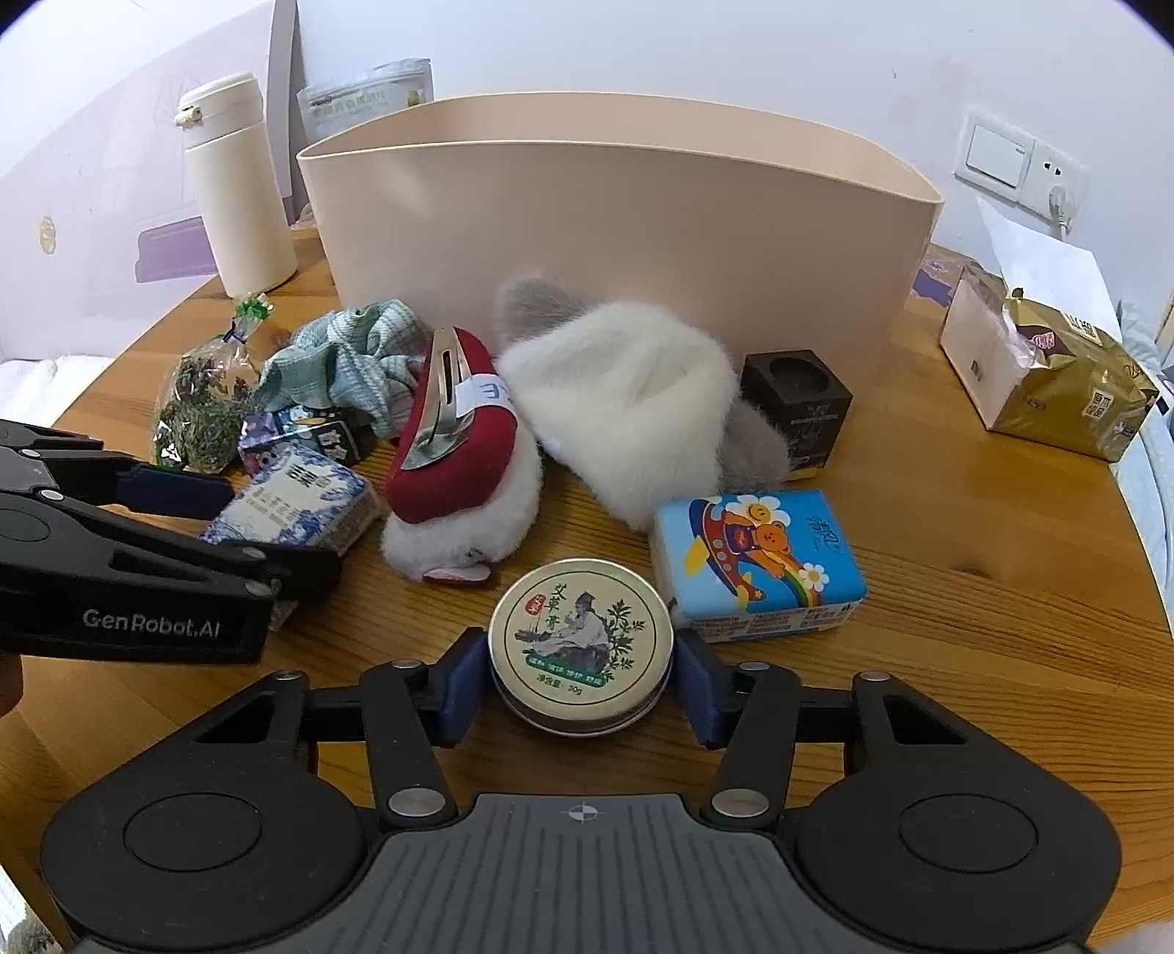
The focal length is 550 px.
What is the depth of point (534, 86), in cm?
46.6
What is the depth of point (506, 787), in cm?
14.1
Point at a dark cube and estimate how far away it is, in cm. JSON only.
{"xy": [797, 397], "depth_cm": 18.5}
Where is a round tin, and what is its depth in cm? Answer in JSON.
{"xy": [580, 646], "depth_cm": 13.3}
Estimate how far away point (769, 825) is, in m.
0.054
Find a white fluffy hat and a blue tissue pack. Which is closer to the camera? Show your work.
White fluffy hat: pixel (630, 397), depth ≈ 19.0 cm
Blue tissue pack: pixel (756, 558), depth ≈ 16.6 cm
Depths: 16.6 < 19.0
Closer to the camera: blue tissue pack
